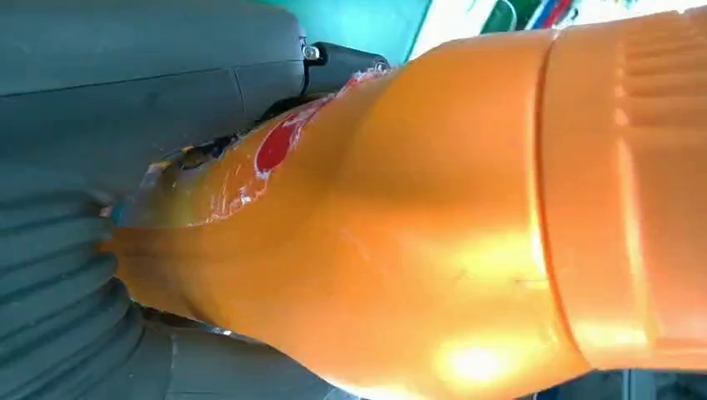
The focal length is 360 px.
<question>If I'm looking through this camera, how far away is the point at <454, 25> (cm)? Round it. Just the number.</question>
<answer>92</answer>
